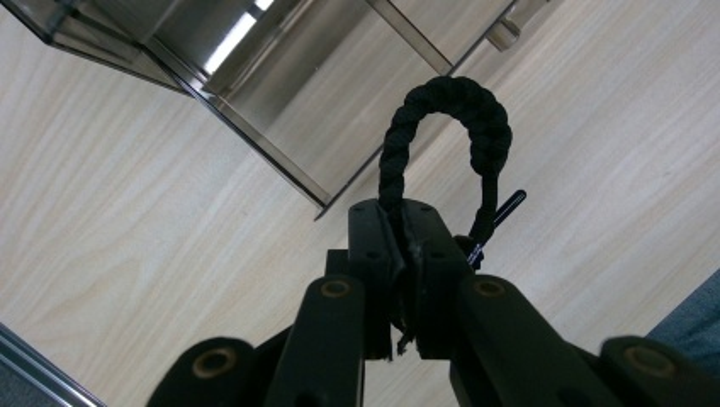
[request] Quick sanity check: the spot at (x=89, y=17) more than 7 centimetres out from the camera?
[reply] Yes.
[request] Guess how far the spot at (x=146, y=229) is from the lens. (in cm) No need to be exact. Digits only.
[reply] 20
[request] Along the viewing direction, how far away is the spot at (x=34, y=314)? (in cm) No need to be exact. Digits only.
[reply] 21
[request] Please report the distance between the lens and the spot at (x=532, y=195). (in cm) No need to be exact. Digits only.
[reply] 19
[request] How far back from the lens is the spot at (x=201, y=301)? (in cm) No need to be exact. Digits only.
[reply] 21
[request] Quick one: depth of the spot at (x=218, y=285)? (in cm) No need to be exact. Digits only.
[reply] 20
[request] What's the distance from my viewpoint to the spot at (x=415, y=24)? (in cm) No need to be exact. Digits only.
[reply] 18
